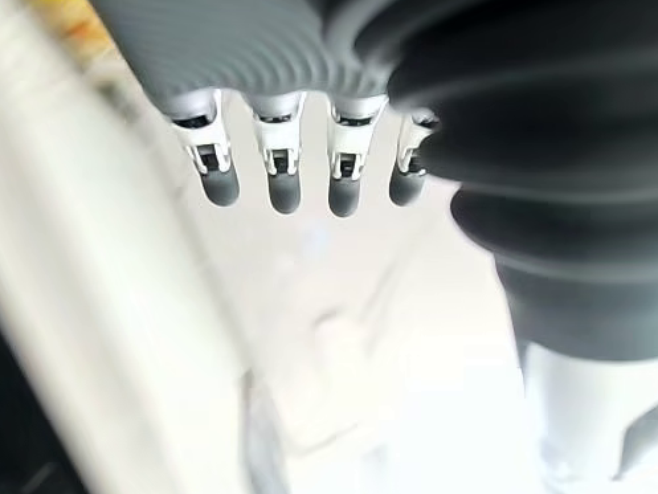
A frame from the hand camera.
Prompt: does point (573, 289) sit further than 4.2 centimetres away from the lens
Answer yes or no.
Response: Yes.

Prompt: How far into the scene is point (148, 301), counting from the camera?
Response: 32.9 centimetres.

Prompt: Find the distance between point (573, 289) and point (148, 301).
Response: 32.5 centimetres.

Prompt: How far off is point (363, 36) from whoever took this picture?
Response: 6.6 centimetres.

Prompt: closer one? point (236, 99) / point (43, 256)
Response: Point (43, 256).

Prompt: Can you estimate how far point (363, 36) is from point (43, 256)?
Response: 20.7 centimetres.

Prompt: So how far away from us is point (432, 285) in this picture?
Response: 85.8 centimetres.

